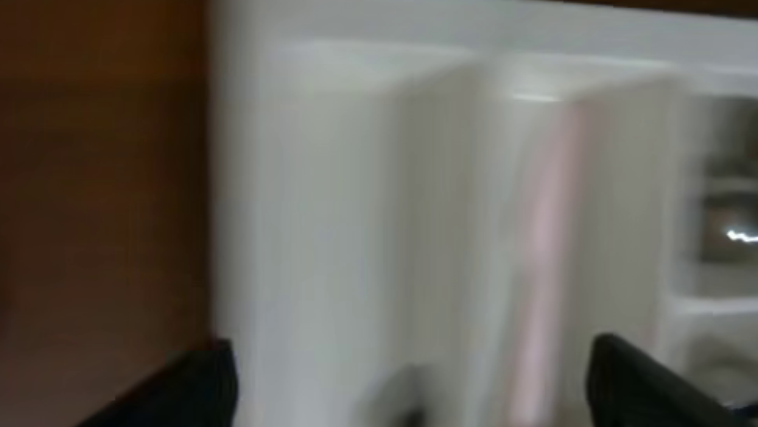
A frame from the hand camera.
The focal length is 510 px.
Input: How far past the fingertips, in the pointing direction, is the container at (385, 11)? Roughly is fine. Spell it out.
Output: five inches
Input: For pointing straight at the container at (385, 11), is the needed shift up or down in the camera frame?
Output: up
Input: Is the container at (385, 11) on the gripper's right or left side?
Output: left
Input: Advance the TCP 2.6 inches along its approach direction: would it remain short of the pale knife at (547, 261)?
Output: yes
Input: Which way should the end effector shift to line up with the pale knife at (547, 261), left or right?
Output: right
